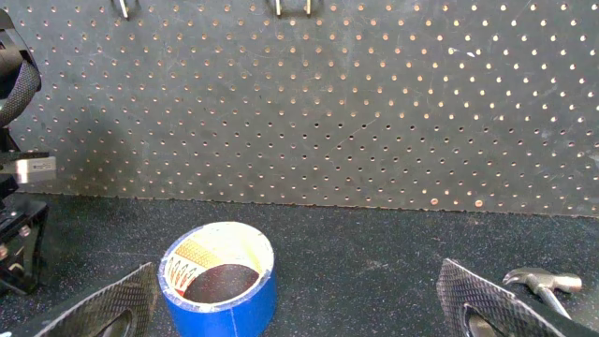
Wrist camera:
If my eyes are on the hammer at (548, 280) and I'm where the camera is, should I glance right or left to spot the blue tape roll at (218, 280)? left
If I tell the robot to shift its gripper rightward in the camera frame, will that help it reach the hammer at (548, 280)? yes
